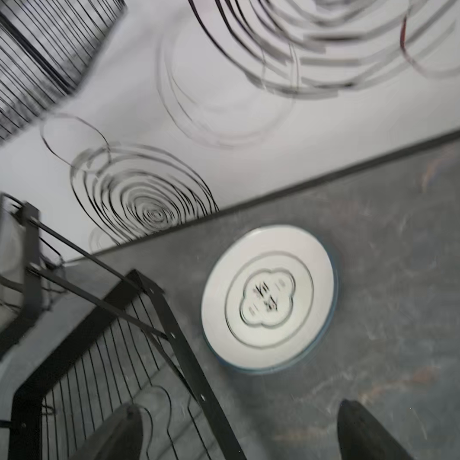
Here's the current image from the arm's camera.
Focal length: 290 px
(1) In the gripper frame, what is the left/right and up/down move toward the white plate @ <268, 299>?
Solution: 3.8 centimeters right, 14.5 centimeters down
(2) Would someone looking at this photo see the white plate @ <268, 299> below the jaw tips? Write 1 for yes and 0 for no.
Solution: 0
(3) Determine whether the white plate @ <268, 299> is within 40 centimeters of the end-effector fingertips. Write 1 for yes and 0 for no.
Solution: 1
